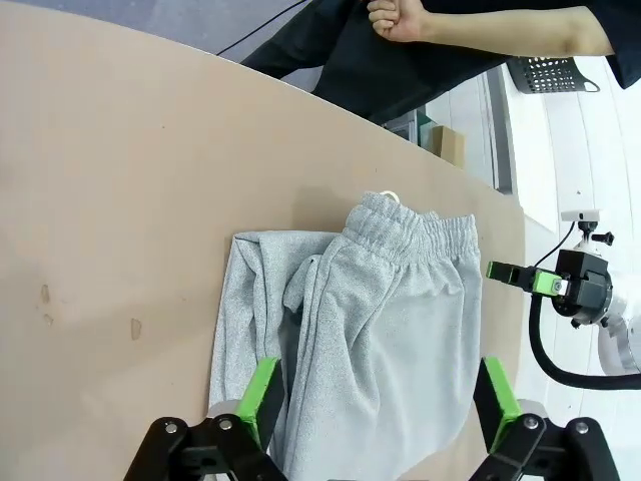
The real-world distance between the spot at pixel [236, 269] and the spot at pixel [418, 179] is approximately 9.9 in.
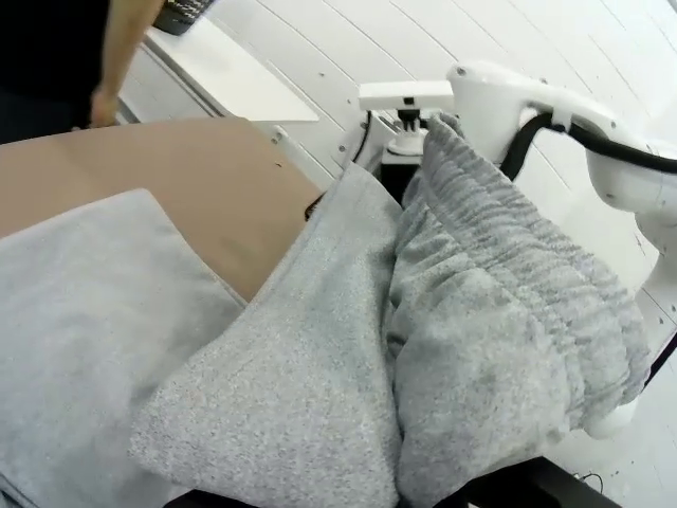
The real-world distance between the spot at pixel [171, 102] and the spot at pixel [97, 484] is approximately 75.6 in.
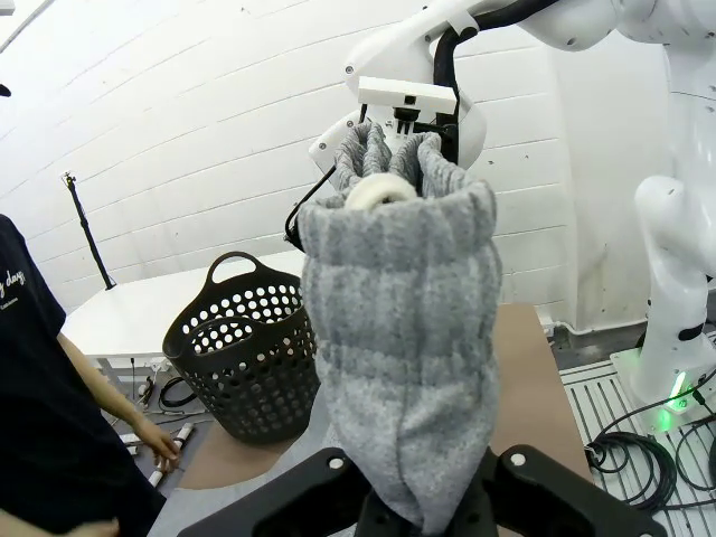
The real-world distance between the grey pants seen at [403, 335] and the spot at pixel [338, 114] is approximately 66.3 in.
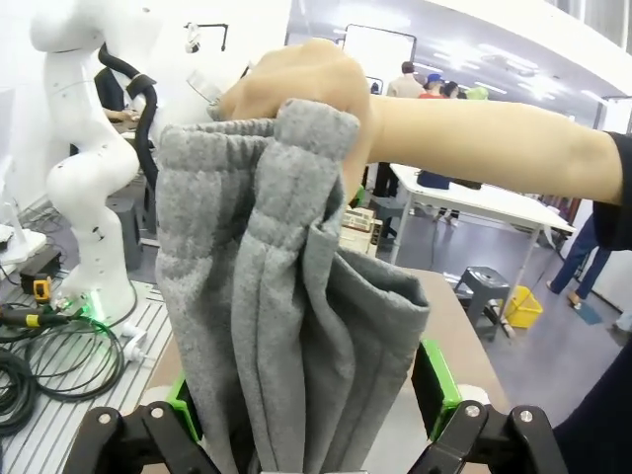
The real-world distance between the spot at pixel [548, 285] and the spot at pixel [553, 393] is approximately 65.0 in.
